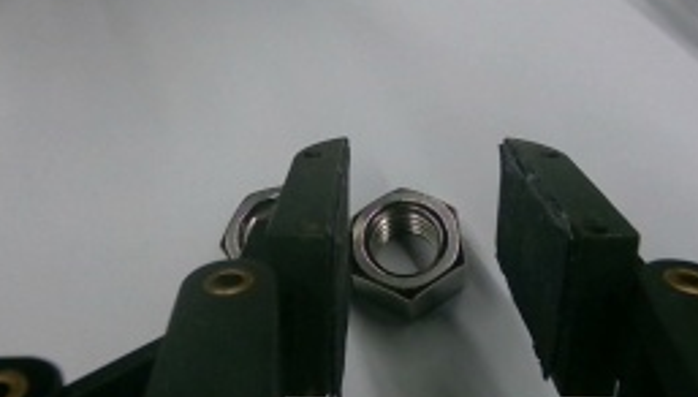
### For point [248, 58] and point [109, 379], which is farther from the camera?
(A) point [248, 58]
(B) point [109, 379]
A

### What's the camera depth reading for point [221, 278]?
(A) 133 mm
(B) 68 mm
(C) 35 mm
B

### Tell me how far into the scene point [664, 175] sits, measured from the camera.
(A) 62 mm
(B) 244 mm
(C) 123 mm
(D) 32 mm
C

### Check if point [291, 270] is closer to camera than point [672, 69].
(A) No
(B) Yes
B

